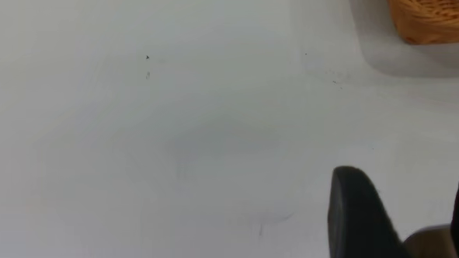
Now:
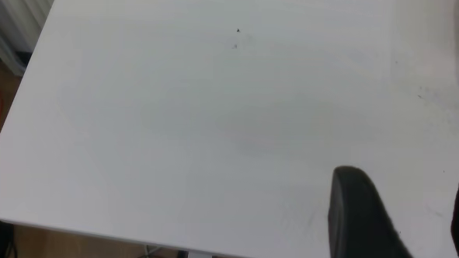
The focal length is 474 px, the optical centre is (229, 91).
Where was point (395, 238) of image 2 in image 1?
on the gripper
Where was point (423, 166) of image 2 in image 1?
[352, 147]
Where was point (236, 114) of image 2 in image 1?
[164, 142]
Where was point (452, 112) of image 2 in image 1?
[366, 89]
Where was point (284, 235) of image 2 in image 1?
[238, 251]
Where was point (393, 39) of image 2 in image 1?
[298, 31]
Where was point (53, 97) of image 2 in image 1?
out of view
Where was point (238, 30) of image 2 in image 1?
[147, 57]
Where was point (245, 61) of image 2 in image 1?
[161, 85]
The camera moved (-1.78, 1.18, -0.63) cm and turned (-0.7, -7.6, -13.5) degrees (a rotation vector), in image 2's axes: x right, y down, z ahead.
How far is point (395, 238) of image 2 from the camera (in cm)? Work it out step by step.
Match in image 1: it moves with the camera, so can't triangulate
Estimated depth ≈ 9.2 cm
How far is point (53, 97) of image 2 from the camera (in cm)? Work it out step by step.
Match in image 1: out of view, so can't triangulate
Estimated depth ≈ 48.8 cm
